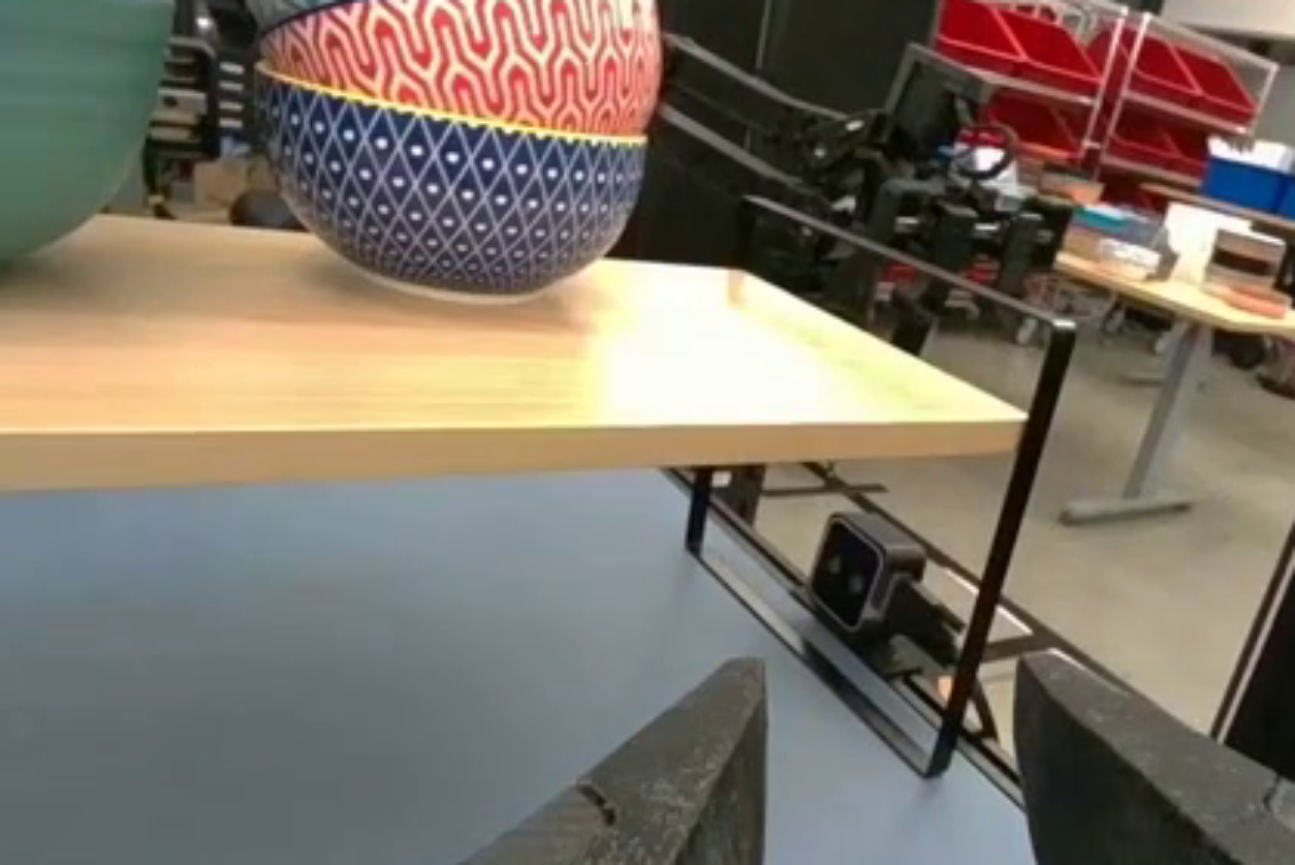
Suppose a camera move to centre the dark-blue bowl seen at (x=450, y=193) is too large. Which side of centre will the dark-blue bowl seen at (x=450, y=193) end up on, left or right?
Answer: right
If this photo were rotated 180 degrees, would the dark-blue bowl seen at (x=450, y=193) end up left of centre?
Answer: no
